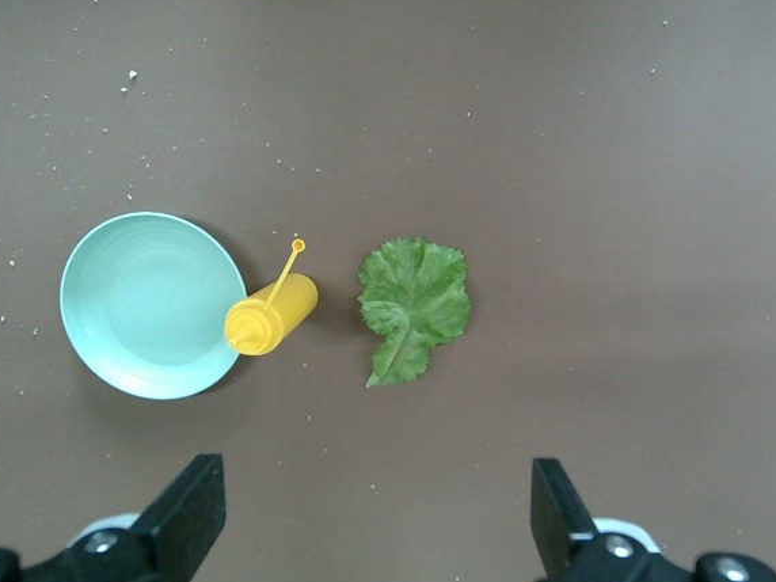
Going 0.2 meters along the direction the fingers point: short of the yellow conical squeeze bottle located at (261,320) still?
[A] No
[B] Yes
[B] Yes
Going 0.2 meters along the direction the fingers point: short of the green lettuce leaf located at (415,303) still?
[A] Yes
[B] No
[A] Yes
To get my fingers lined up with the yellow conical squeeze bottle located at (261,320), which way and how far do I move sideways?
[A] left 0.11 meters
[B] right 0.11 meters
[A] left 0.11 meters
